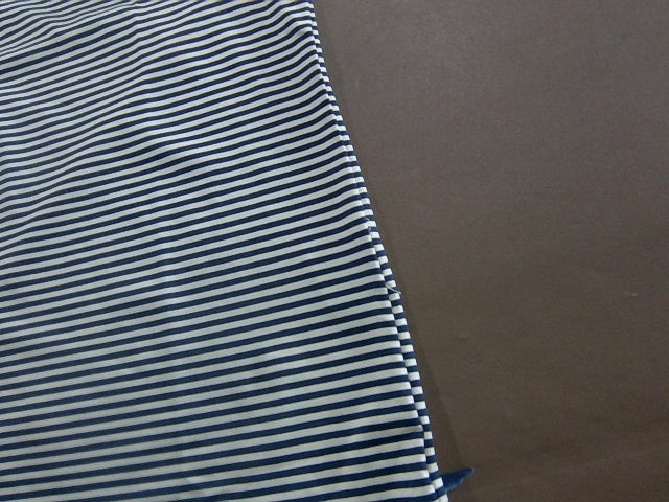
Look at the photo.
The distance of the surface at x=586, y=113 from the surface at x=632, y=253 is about 7.2 centimeters.
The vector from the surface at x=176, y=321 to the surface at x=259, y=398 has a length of 6.1 centimeters.
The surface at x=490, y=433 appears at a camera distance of 21.2 centimeters.
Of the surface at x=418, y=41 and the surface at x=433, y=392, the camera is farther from the surface at x=418, y=41.
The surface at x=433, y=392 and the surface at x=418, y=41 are 18.5 centimeters apart.
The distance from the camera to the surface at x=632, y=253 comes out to 21.6 centimeters.
